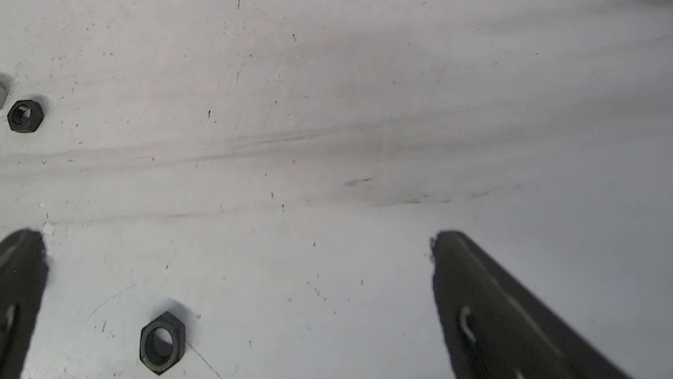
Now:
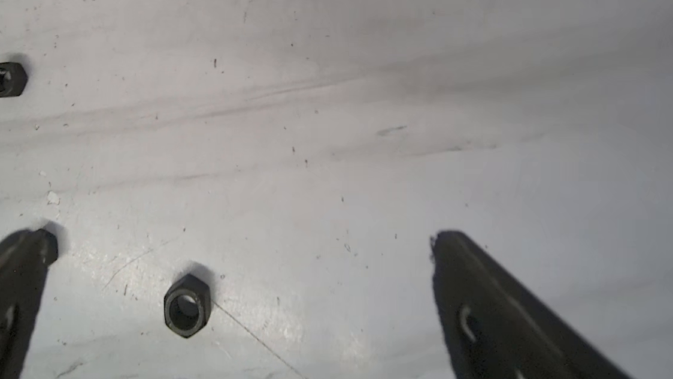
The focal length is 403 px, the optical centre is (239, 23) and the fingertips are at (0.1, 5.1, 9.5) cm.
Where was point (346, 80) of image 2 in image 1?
[320, 135]
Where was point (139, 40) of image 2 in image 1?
[146, 90]
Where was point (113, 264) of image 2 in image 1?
[96, 298]
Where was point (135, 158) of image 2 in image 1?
[129, 195]
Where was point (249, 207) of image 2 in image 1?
[229, 247]
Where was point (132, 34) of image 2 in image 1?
[140, 85]
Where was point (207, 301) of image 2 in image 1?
[182, 340]
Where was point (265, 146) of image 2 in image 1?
[247, 190]
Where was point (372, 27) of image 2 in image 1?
[343, 91]
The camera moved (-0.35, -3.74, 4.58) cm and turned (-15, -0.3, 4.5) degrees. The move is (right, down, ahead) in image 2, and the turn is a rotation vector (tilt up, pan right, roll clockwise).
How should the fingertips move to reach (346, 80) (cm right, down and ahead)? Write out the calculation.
In image 1: (320, 135)
Lens distortion: small, but non-square pixels can throw off triangulation
Estimated depth: about 23.0 cm
Right of the camera: about 6.1 cm
Down from the camera: about 3.0 cm
Offset = (right, down, depth) - fingertips = (6.1, 3.0, 23.0) - (0.1, 5.1, 9.5) = (6.0, -2.1, 13.5) cm
Between the fingers? no
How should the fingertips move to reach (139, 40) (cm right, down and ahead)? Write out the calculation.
In image 1: (146, 90)
Lens distortion: small, but non-square pixels can throw off triangulation
Estimated depth: about 25.4 cm
Right of the camera = (x - centre x) * depth / focal length = (139 - 239) * 25.4 / 403 = -6.3 cm
Down from the camera = (y - centre y) * depth / focal length = (40 - 23) * 25.4 / 403 = 1.1 cm
Offset = (right, down, depth) - fingertips = (-6.3, 1.1, 25.4) - (0.1, 5.1, 9.5) = (-6.4, -4.0, 15.9) cm
Between the fingers? no
